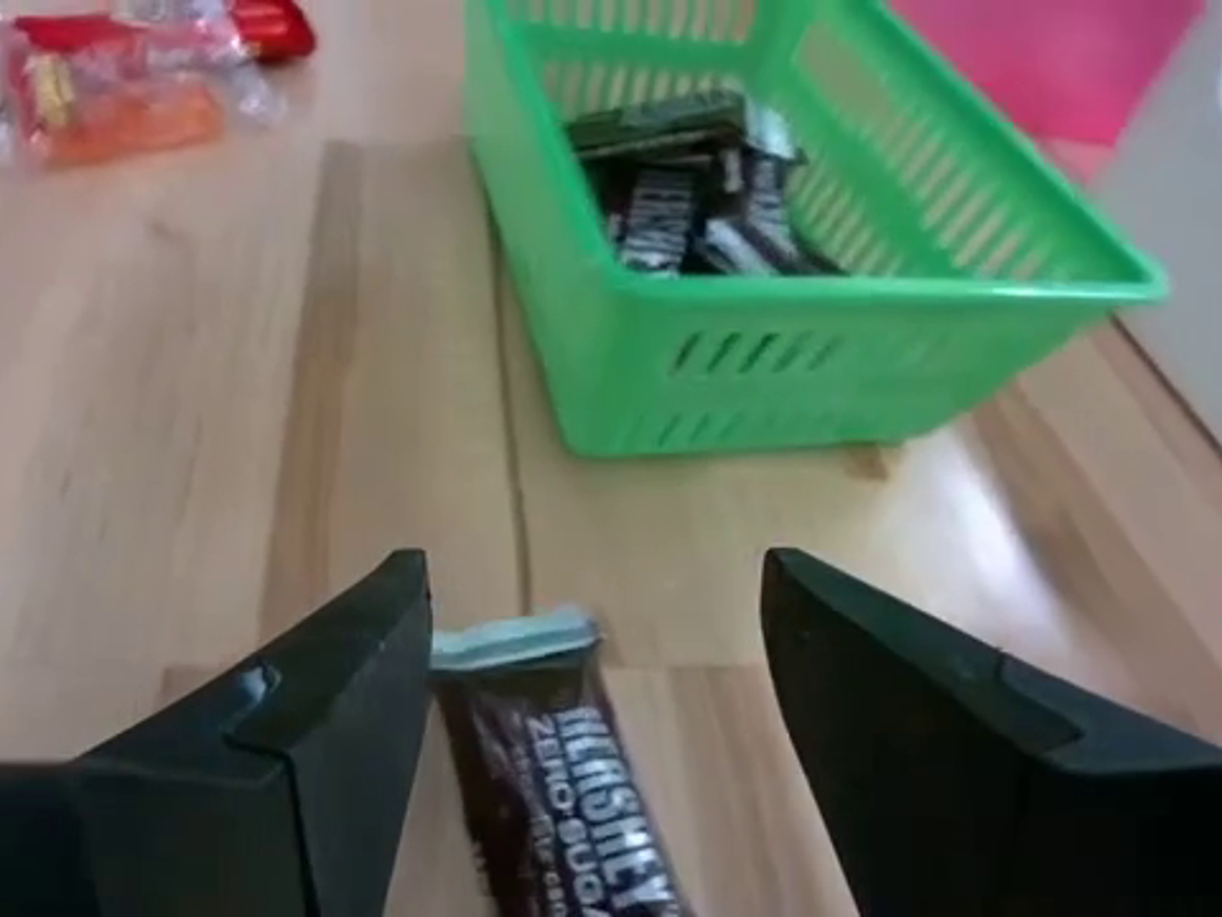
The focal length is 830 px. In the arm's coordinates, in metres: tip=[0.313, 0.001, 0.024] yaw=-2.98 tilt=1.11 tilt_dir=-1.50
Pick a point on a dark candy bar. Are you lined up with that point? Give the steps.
Dark candy bar: pixel (558, 824)
Going straight down, the gripper lands at: (575, 692)
Gap right in the image ~ -0.003 m
Gap up in the image ~ -0.021 m
Image right, in the arm's axes = (cos(yaw), sin(yaw)) = (cos(-2.98), sin(-2.98)) = (-0.987, -0.161)
Image up, in the arm's axes = (-sin(yaw), cos(yaw)) = (0.161, -0.987)
Move = gap right * image right + gap up * image up = -0.003 * (-0.987, -0.161) + (-0.021) * (0.161, -0.987) = (0.000, 0.021) m
New position = tip + move = (0.313, 0.001) + (0.000, 0.021) = (0.313, 0.022) m
Length of the move = sqrt(0.000**2 + 0.021**2) = 0.021 m
Lined up (within 0.02 m)? 0.021 >= 0.02, so no
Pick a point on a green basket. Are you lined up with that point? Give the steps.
Green basket: pixel (701, 365)
Going straight down, the gripper lands at: (575, 692)
Gap right in the image ~ 0.017 m
Gap up in the image ~ 0.046 m
Image right, in the arm's axes = (cos(yaw), sin(yaw)) = (cos(-2.98), sin(-2.98)) = (-0.987, -0.161)
Image up, in the arm's axes = (-sin(yaw), cos(yaw)) = (0.161, -0.987)
Move = gap right * image right + gap up * image up = 0.017 * (-0.987, -0.161) + 0.046 * (0.161, -0.987) = (-0.009, -0.048) m
New position = tip + move = (0.313, 0.001) + (-0.009, -0.048) = (0.304, -0.047) m
Length of the move = sqrt((-0.009)**2 + (-0.048)**2) = 0.049 m
Lined up (within 0.02 m)? 0.049 >= 0.02, so no
